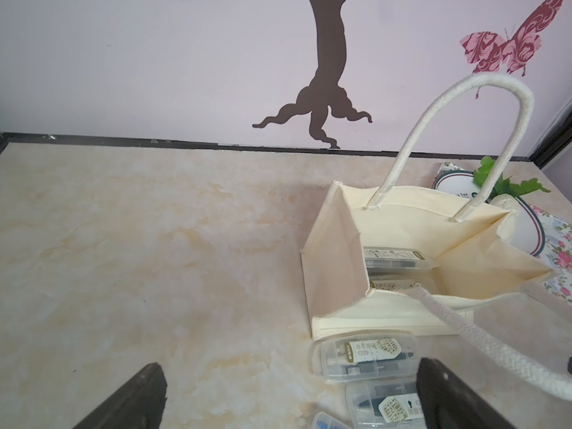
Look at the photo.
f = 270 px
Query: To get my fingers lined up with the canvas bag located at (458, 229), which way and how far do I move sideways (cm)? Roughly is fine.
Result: 22 cm to the right.
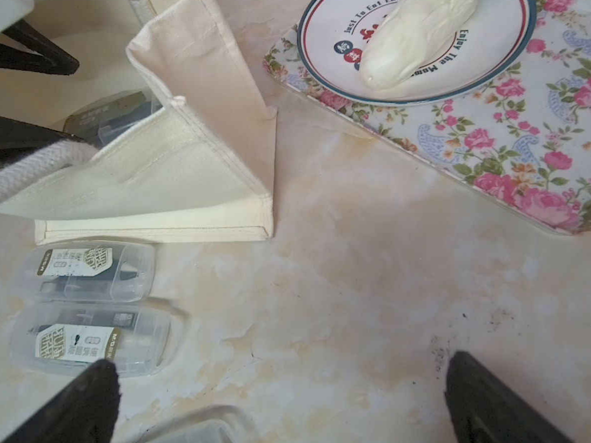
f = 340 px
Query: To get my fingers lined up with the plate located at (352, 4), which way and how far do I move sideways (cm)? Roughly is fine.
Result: 7 cm to the right.
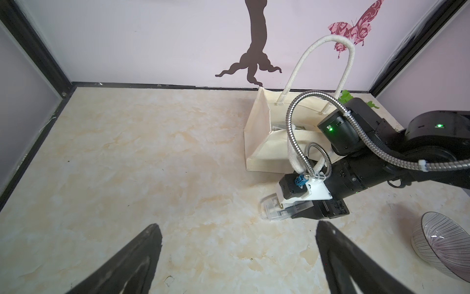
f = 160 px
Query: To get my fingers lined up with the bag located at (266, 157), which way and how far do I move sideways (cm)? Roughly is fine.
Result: 7 cm to the right.
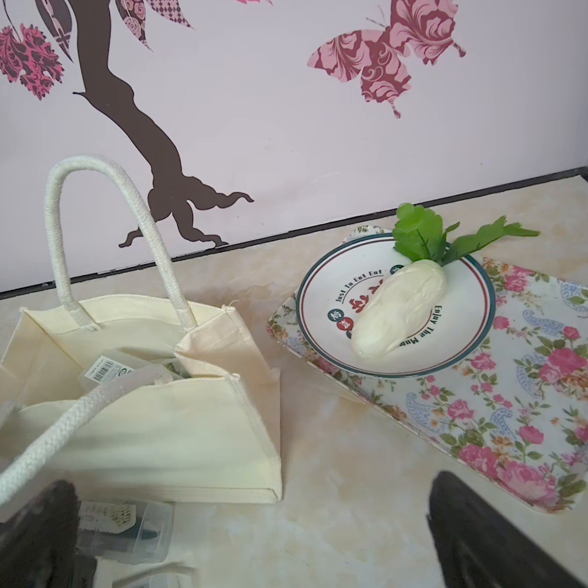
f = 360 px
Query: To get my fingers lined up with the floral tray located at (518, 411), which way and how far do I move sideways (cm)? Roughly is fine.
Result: 22 cm to the right.
